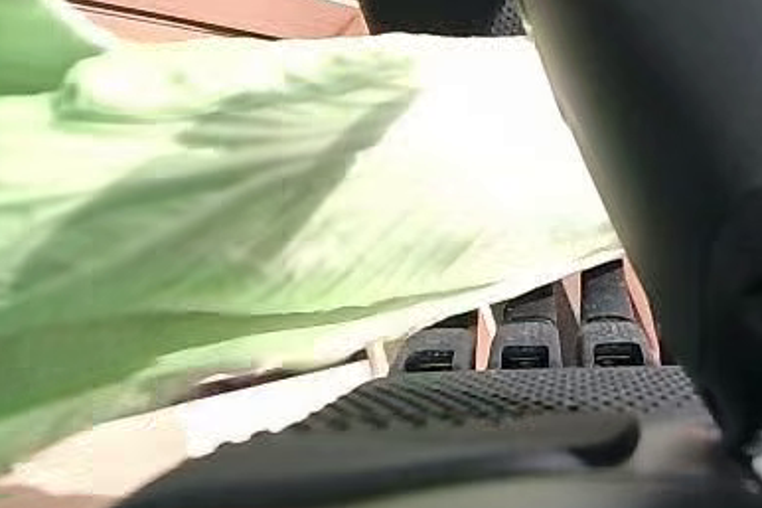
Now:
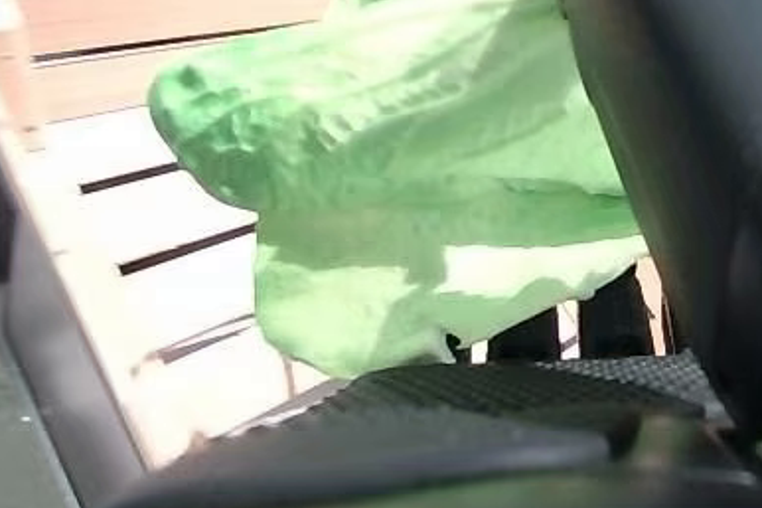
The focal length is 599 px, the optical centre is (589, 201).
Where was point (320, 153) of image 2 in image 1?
out of view
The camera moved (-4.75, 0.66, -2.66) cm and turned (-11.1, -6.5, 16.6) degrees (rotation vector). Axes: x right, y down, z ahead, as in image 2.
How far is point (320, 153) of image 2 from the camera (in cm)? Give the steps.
In image 1: out of view, so can't triangulate
Depth ≈ 12.2 cm
